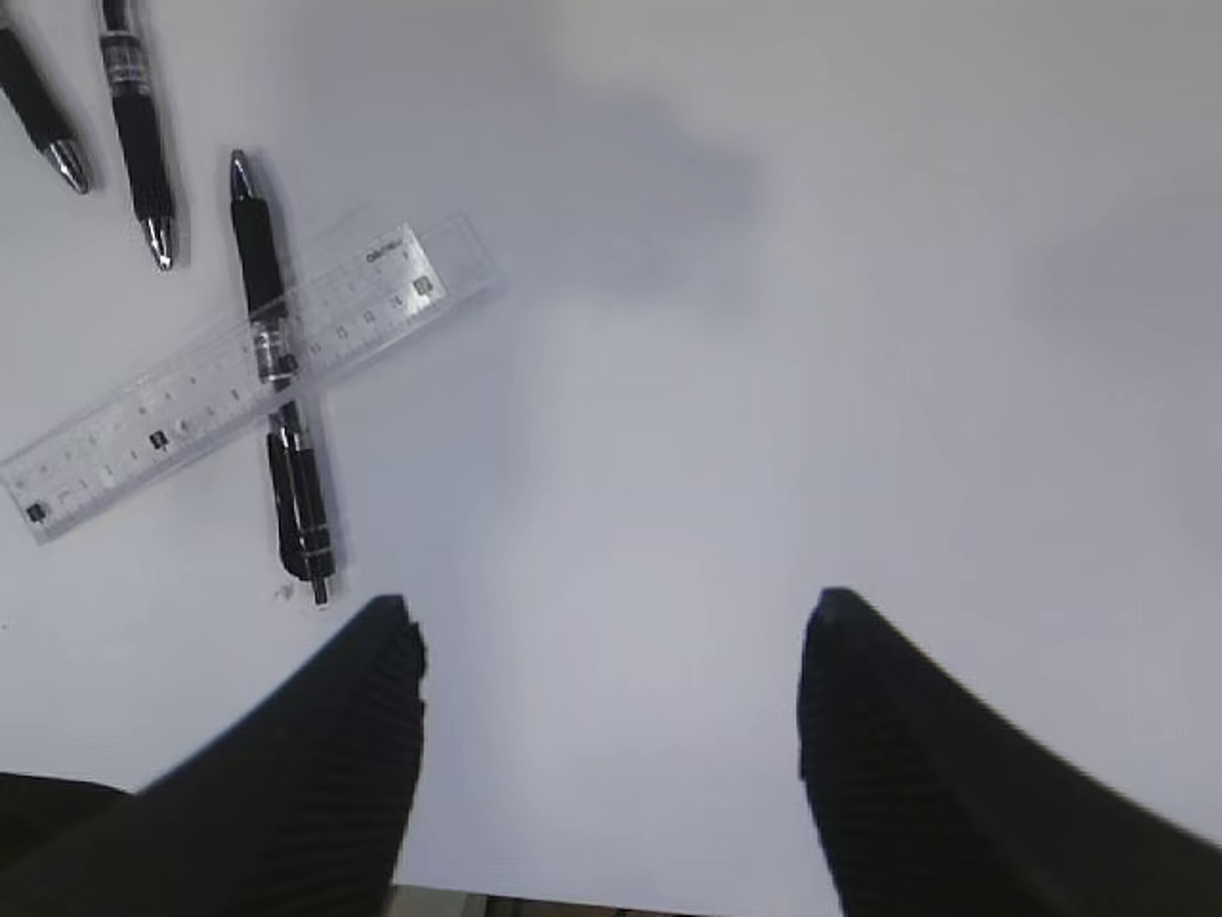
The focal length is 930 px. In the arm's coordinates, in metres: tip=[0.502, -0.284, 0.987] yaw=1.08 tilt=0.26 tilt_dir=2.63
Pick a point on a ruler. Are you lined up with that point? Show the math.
Ruler: pixel (193, 402)
Going straight down, the gripper lands at: (591, 401)
Gap right in the image ≈ -0.127 m
Gap up in the image ≈ 0.002 m
Image right, in the arm's axes = (cos(yaw), sin(yaw)) = (cos(1.08), sin(1.08)) = (0.471, 0.882)
Image up, in the arm's axes = (-sin(yaw), cos(yaw)) = (-0.882, 0.471)
Move = gap right × image right + gap up × image up = -0.127 × (0.471, 0.882) + 0.002 × (-0.882, 0.471) = (-0.062, -0.111) m
Target = tip + move = (0.502, -0.284) + (-0.062, -0.111) = (0.440, -0.395) m
Distance to move = √((-0.062)² + (-0.111)²) = 0.127 m
Lined up (within 0.02 m)? 0.127 ≥ 0.02, so no
